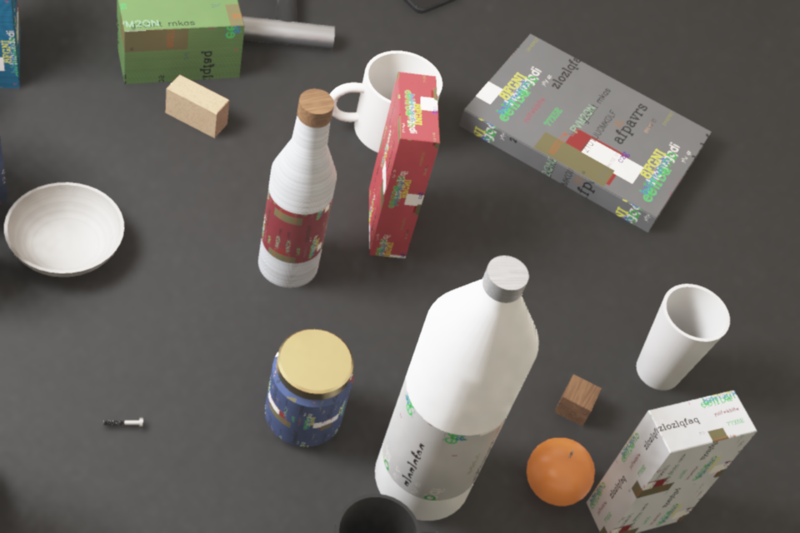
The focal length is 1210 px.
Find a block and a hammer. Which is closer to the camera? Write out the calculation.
Block: at (577, 400), depth: about 114.0 cm
Hammer: at (288, 29), depth: about 138.1 cm
Depths: 114.0 < 138.1
Closer to the camera: block
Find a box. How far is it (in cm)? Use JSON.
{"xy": [670, 463], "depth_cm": 97.6}
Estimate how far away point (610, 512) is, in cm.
106.8
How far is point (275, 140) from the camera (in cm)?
130.9
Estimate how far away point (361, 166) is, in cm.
130.9
